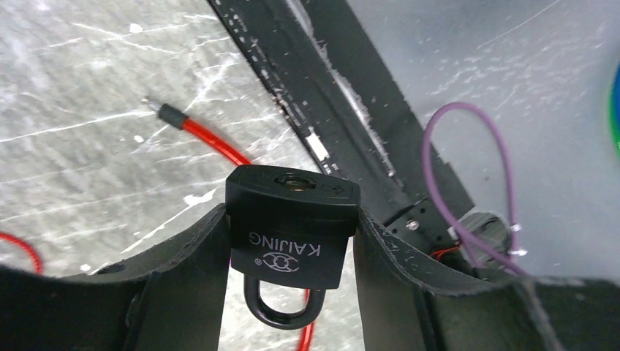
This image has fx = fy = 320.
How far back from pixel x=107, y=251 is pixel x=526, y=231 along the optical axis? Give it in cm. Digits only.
7.1
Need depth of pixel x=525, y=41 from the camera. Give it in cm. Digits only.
36.8
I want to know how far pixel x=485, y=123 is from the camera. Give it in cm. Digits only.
36.9
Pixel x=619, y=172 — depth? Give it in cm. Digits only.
40.7
